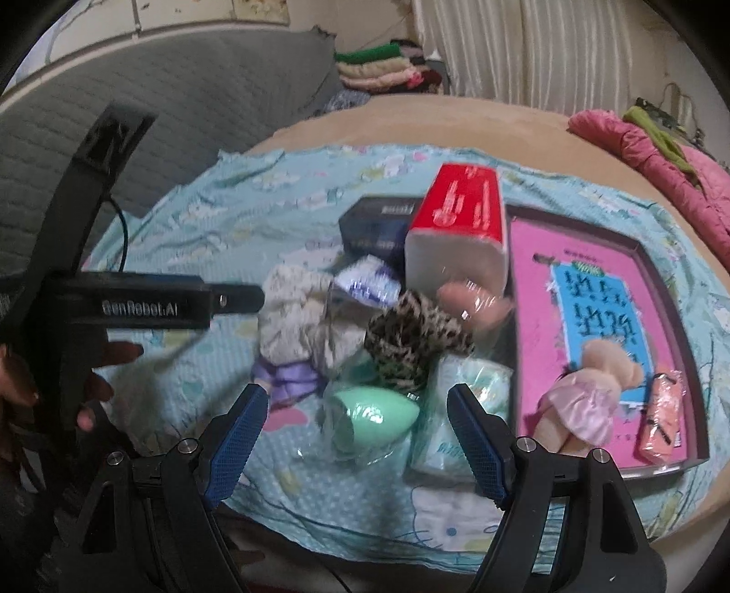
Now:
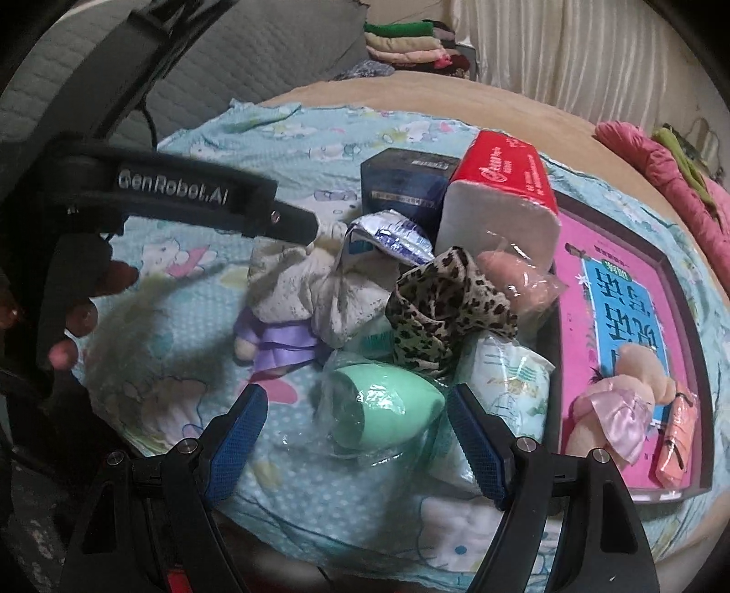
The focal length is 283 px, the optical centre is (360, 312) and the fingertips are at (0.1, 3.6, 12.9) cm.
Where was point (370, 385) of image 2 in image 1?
[356, 403]
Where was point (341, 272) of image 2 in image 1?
[329, 319]
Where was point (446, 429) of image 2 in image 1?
[422, 431]
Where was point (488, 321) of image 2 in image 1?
[443, 344]
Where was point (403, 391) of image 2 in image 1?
[381, 405]
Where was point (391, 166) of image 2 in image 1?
[363, 217]
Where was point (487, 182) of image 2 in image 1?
[437, 227]
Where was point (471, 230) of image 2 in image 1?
[430, 269]
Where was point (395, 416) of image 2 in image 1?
[375, 424]
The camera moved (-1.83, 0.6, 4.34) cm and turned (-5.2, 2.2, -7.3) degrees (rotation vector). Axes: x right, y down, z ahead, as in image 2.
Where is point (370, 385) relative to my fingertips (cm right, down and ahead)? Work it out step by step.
In image 1: (356, 403)
Lens distortion: small
With the camera's turn undone = (356, 403) rotated by (5.2, -2.2, 7.3) degrees = (336, 374)
Shift in x = 336 - 370 = -34 px
Pixels from centre = 336 - 360 = -24 px
Depth = (focal length × move right - pixels from centre × move ahead) / shift = (283 × (-1.83) - (-24) × 4.34) / (-34) = (-517.89 - (-104.16)) / (-34) = -413.73 / (-34) = 12.2 cm
Right of the camera = (x - centre x) × depth / focal length = (370 - 360) × 12.2 / 283 = 0.4 cm
Down from the camera = (y - centre y) × depth / focal length = (385 - 312) × 12.2 / 283 = 3.1 cm
From the fingertips = (right, down, depth) - fingertips = (0.4, 3.1, 12.2) - (0.1, 3.6, 12.9) = (0.3, -0.5, -0.7) cm
Would closing now pinch that exact spot? yes
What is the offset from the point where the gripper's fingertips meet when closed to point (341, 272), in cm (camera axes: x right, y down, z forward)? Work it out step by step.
In image 1: (329, 319)
Lens distortion: small
With the camera's turn undone = (329, 319) rotated by (5.2, -2.2, 7.3) degrees = (319, 289)
Shift in x = 319 - 341 = -22 px
Pixels from centre = 319 - 360 = -41 px
Depth = (focal length × move right - pixels from centre × move ahead) / shift = (283 × (-1.83) - (-41) × 4.34) / (-22) = (-517.89 - (-177.94)) / (-22) = -339.95 / (-22) = 15.5 cm
Right of the camera = (x - centre x) × depth / focal length = (341 - 360) × 15.5 / 283 = -1.0 cm
Down from the camera = (y - centre y) × depth / focal length = (272 - 312) × 15.5 / 283 = -2.2 cm
From the fingertips = (right, down, depth) - fingertips = (-1.0, -2.2, 15.5) - (0.1, 3.6, 12.9) = (-1.1, -5.8, 2.6) cm
Would closing now pinch that exact spot? no
